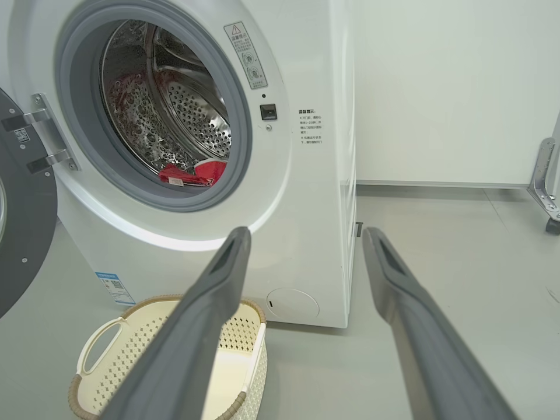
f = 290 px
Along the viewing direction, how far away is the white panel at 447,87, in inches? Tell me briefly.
The depth of the white panel at 447,87 is 31.2 inches.
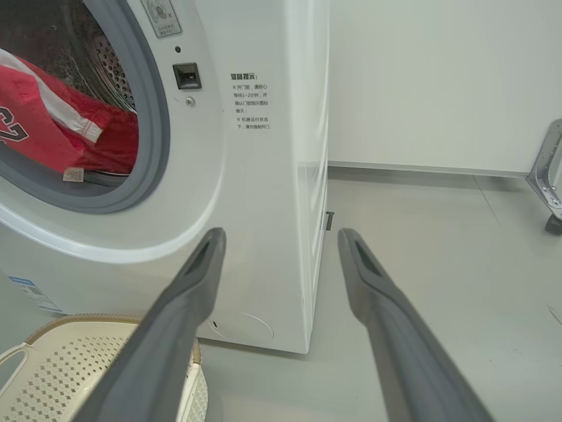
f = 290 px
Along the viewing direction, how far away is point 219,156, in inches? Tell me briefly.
The depth of point 219,156 is 11.3 inches.
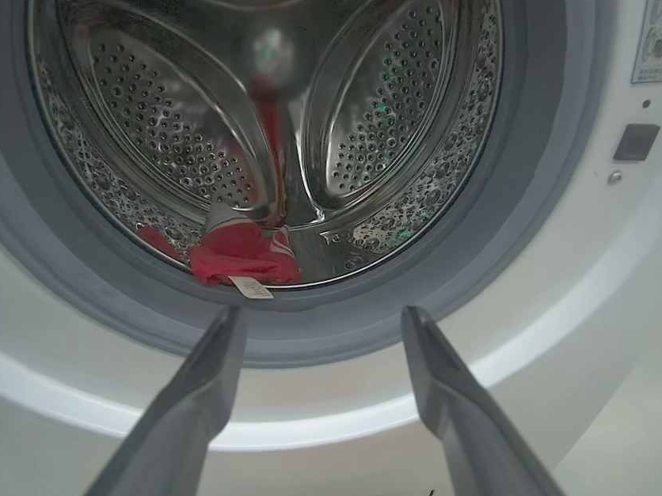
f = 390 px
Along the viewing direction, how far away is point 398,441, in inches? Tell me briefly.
The depth of point 398,441 is 12.0 inches.
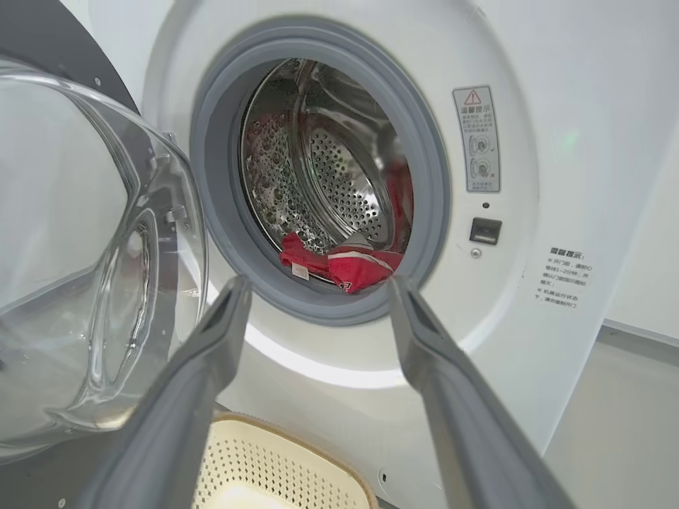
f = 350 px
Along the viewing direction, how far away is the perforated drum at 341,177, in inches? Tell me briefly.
The depth of the perforated drum at 341,177 is 29.6 inches.
